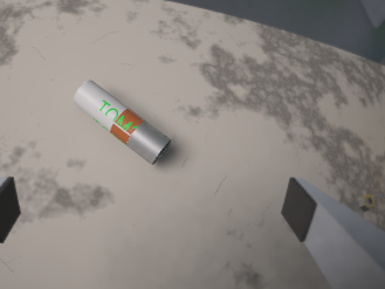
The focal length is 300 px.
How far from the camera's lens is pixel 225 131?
22.6cm

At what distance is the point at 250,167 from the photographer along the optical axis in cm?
22.0

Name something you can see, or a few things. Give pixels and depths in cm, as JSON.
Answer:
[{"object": "battery", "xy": [122, 122], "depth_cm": 18.4}, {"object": "nut", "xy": [366, 200], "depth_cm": 23.6}]

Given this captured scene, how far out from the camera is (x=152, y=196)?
191 mm

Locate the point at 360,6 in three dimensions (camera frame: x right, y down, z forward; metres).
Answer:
(1.428, -1.037, 1.981)

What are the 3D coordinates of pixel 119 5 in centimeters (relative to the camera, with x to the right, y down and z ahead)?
(-6.7, -13.2, 25.4)

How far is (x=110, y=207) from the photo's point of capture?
7.09 inches

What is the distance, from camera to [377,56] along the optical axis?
1.705 metres

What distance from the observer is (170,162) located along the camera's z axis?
0.204m

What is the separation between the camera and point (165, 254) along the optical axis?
17.8cm

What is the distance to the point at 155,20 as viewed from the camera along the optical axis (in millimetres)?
257
